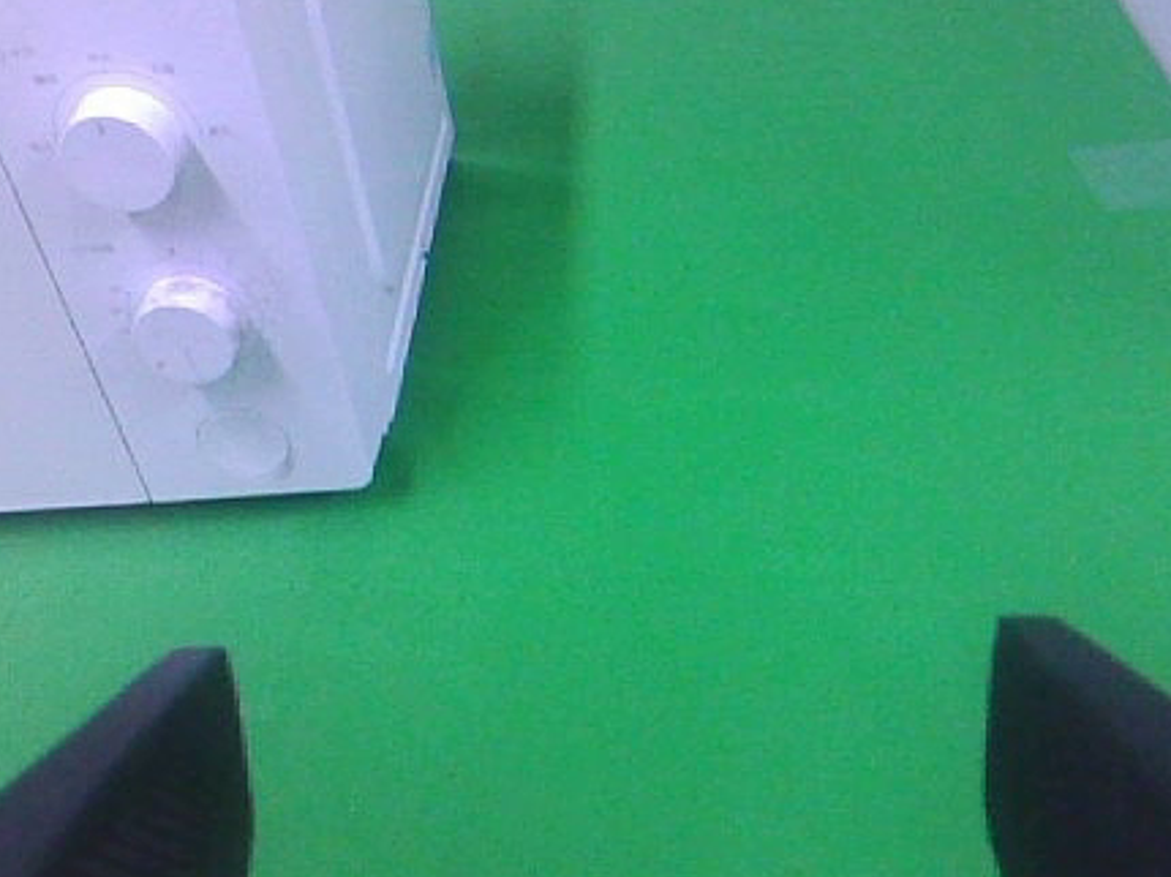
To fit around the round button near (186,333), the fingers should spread 1.4 inches.
